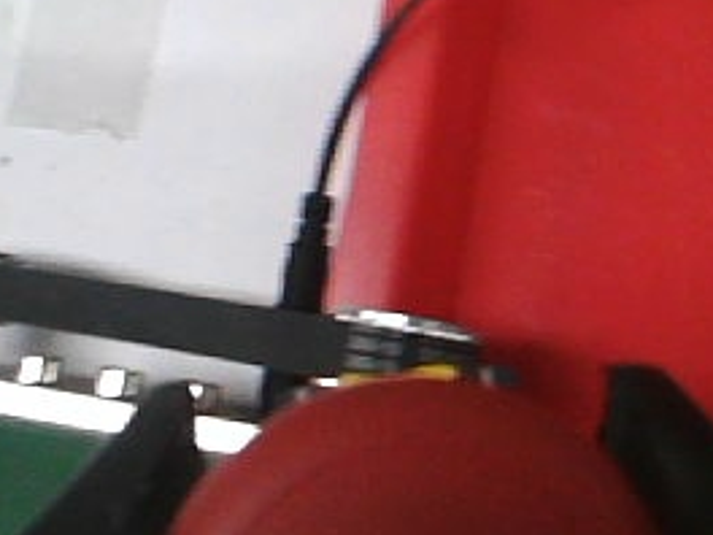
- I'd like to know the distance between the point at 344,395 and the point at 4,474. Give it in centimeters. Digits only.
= 13.6
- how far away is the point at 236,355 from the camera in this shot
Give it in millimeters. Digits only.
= 220
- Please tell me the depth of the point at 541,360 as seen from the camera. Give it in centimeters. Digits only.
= 28.0
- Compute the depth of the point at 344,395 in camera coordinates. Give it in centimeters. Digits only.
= 9.6
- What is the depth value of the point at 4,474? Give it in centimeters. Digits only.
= 21.9
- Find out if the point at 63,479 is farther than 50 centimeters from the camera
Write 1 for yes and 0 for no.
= 0
